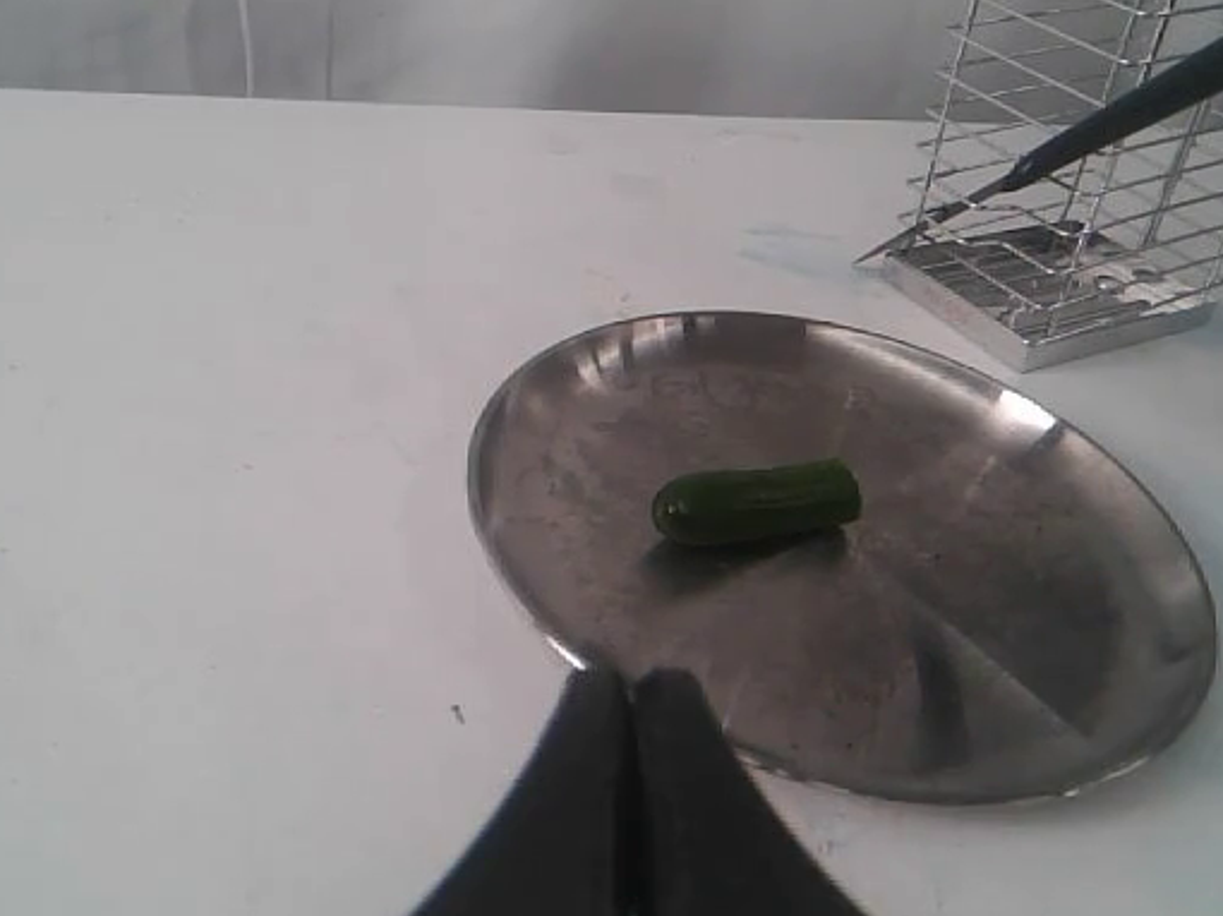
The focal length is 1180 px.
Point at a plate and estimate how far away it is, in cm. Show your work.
Position in the image: (998, 639)
Edges: (477, 425), (1208, 690)
Apparent span = √((1208 − 477)² + (690 − 425)²) = 778 px
Physical span ≈ 25.3 cm
Depth = focal length × physical span ÷ apparent span = 1180 × 25.3 ÷ 778 = 38.4 cm
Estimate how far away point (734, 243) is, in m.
0.619
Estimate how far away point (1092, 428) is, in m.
0.521
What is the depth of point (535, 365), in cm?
45.8
